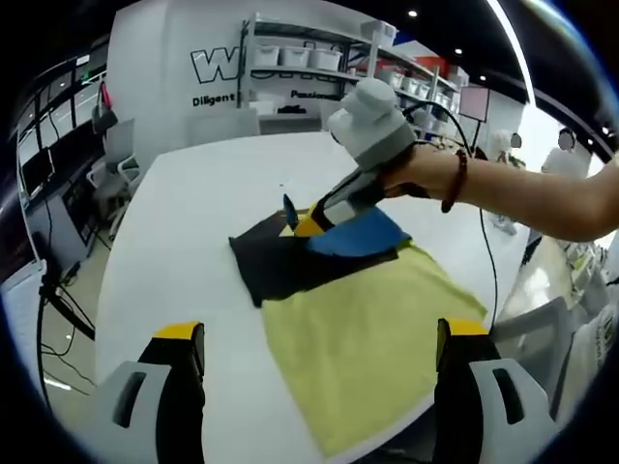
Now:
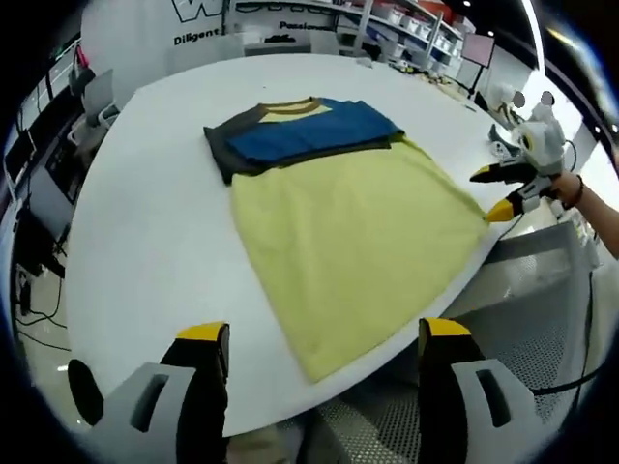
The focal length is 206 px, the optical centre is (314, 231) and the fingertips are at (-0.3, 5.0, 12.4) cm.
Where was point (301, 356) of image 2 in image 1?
[319, 440]
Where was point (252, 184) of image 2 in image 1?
[280, 306]
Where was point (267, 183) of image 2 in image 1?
[292, 307]
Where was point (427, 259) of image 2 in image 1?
[426, 362]
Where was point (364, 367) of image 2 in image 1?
[367, 446]
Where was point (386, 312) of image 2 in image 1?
[388, 407]
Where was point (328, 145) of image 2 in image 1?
[344, 264]
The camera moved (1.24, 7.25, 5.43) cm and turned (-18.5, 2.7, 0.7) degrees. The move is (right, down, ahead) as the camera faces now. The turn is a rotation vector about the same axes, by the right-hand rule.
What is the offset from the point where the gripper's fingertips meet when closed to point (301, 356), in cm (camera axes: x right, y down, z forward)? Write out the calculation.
Same point in image 1: (319, 440)
Lens distortion: too large to triangulate
Depth ≈ 14.9 cm
Right of the camera ≈ -1.0 cm
Down from the camera ≈ 10.5 cm
From the fingertips = (right, down, depth) − fingertips = (-1.0, 10.5, 14.9) − (-0.3, 5.0, 12.4) = (-0.7, 5.5, 2.5) cm
Would closing now pinch that exact spot? no
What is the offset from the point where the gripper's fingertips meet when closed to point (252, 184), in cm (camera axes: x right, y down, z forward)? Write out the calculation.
Same point in image 1: (280, 306)
Lens distortion: too large to triangulate
Depth ≈ 23.5 cm
Right of the camera ≈ -7.4 cm
Down from the camera ≈ -5.7 cm
From the fingertips = (right, down, depth) − fingertips = (-7.4, -5.7, 23.5) − (-0.3, 5.0, 12.4) = (-7.1, -10.7, 11.1) cm
Would closing now pinch that exact spot? no
